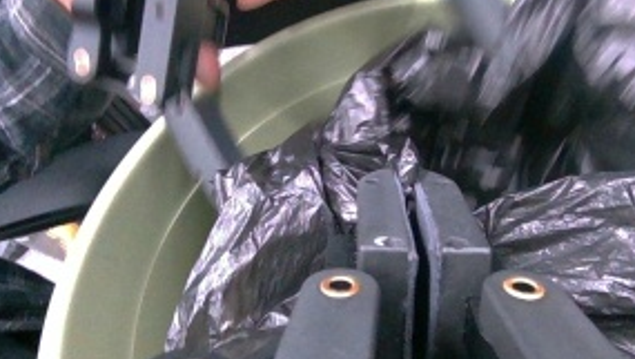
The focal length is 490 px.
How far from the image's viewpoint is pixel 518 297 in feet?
0.227

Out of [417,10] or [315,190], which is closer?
[315,190]

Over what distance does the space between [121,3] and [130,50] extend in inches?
0.58

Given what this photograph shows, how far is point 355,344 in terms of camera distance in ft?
0.198

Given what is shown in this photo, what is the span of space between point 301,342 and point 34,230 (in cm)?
56.1

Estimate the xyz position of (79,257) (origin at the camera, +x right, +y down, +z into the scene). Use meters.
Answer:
(-0.082, 0.027, 0.173)

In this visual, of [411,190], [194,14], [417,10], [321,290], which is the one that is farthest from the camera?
[417,10]

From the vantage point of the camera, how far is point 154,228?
7.90 inches

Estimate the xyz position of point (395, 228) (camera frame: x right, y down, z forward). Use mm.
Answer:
(14, 9, 85)

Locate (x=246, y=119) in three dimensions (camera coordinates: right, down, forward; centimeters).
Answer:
(-3.2, -2.7, 22.2)

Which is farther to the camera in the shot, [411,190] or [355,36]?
[355,36]

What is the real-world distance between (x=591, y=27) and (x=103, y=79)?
16.0 centimetres

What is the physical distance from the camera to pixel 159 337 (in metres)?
0.193

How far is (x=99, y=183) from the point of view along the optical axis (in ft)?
1.647

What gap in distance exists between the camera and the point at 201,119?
0.511 ft

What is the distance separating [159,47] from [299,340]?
0.382 ft

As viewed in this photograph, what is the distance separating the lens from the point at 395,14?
201 millimetres

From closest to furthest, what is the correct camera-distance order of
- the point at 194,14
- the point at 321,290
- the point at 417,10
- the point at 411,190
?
the point at 321,290
the point at 411,190
the point at 194,14
the point at 417,10

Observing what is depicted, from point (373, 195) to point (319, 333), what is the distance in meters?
0.042

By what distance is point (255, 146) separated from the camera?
0.226 metres

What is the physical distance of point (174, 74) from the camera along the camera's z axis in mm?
153

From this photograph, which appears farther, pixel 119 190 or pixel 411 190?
pixel 119 190
